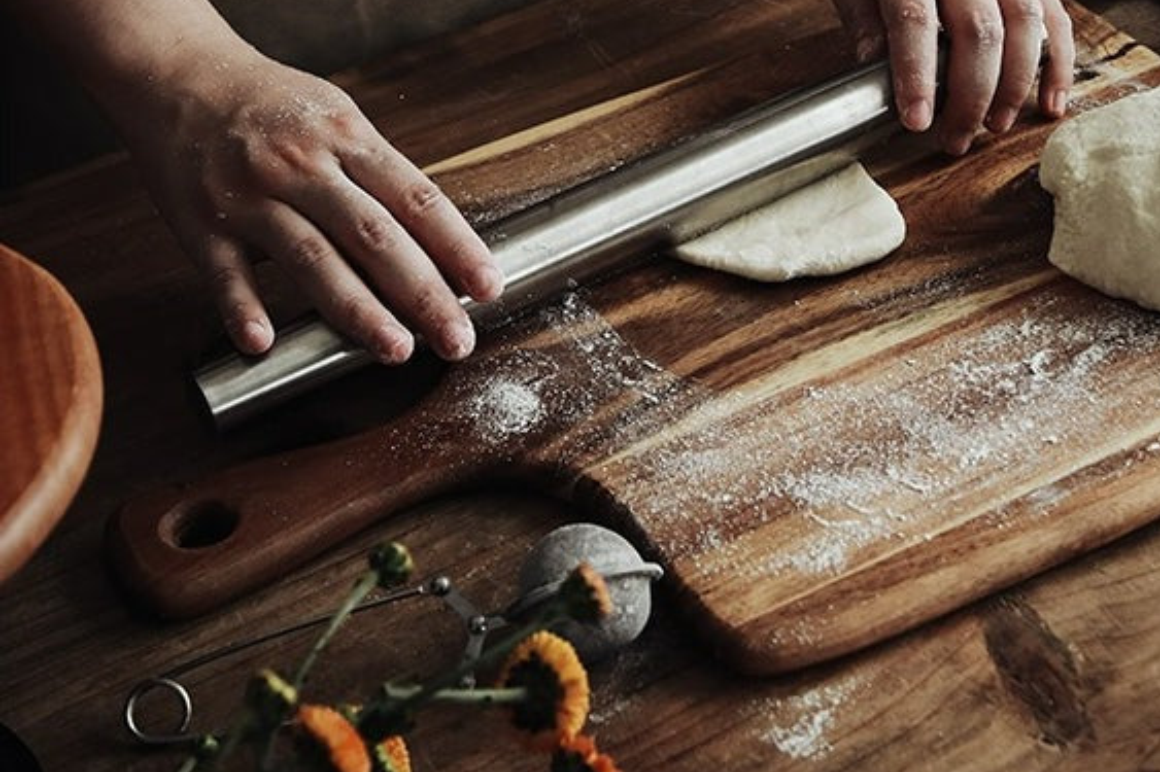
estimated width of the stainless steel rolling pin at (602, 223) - 0.04 metres.
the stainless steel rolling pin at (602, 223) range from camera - 1.30 metres.
